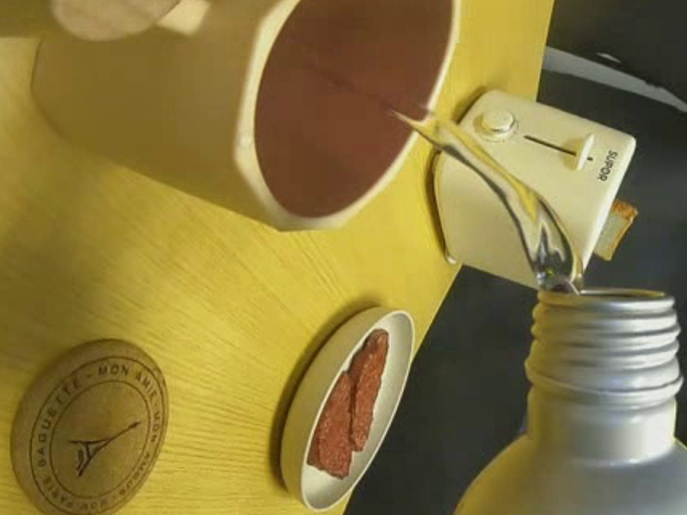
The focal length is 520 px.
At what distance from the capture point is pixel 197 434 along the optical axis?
10.47 inches

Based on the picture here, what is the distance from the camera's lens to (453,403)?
638 millimetres

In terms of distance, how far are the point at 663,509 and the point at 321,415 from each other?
0.302 meters

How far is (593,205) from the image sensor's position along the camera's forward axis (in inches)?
15.56

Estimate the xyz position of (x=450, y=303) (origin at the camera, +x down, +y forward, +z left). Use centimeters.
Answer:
(7.1, 69.7, -14.5)

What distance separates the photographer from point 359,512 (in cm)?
60.6

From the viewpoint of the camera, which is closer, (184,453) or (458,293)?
(184,453)

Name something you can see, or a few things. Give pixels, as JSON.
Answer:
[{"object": "wooden table", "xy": [40, 215]}, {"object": "round coaster", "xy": [87, 429]}, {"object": "cup", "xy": [265, 71]}]

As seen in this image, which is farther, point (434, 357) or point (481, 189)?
point (434, 357)

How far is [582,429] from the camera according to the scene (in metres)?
0.078

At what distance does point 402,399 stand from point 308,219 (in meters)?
0.593

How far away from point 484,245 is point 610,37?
2.034ft

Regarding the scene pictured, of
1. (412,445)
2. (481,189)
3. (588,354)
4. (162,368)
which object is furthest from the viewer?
(412,445)

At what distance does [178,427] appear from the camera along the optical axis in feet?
0.821

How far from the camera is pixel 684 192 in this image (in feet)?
2.319

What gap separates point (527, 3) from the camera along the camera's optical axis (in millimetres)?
509

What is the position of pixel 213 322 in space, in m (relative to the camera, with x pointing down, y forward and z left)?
(0.034, 0.264, 0.068)

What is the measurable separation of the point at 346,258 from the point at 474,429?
0.370 metres
